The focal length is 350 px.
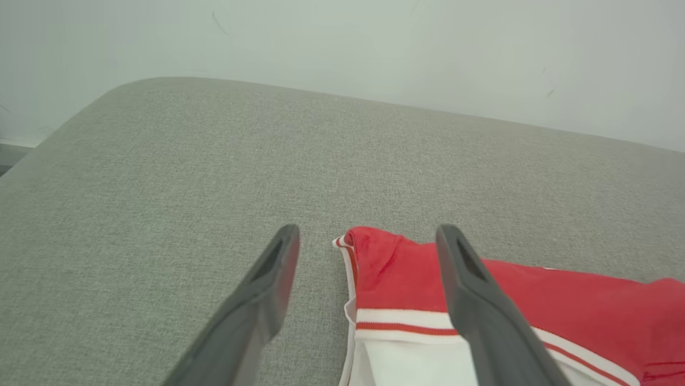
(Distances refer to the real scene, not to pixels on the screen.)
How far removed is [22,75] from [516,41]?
0.85 meters

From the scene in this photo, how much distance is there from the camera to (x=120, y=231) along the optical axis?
0.24m

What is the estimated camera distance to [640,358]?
0.17 metres

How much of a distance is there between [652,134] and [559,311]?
0.67 meters

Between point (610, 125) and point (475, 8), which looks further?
point (610, 125)

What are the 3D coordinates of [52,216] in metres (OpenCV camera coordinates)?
(-0.207, 0.017, 0.251)

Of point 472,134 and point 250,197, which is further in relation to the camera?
point 472,134

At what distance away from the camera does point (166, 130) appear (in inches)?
13.21

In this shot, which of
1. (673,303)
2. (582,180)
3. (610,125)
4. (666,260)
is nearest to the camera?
(673,303)

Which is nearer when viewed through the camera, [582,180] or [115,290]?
[115,290]

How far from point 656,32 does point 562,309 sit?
59.0 cm

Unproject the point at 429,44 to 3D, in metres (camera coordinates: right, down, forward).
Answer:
(0.139, -0.239, 0.549)

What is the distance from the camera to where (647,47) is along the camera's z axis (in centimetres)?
52.6

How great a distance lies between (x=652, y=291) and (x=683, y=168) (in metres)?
0.32

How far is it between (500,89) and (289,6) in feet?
1.23

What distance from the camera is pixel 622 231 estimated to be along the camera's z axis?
0.928 feet

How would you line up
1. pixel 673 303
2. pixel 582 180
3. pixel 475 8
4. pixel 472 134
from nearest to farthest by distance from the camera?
pixel 673 303, pixel 582 180, pixel 472 134, pixel 475 8

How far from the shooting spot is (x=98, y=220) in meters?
0.25

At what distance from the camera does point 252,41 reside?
1.850ft

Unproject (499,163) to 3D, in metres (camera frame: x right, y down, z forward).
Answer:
(0.159, -0.029, 0.340)

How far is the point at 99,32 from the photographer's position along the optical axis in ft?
1.86

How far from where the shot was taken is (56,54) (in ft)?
1.94

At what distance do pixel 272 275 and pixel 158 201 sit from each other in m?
0.21
